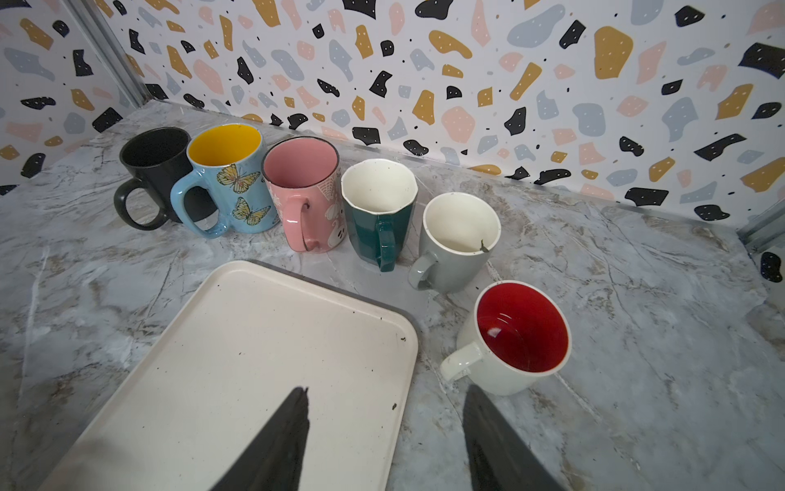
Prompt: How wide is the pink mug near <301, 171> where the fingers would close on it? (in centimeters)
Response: About 7.5 centimeters across.

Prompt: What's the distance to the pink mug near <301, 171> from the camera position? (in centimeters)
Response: Around 35.9 centimeters.

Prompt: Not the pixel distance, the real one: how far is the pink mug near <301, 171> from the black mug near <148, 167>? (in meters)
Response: About 0.177 meters apart.

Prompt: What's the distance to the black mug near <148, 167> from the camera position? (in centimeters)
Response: Estimated at 33.1 centimeters.

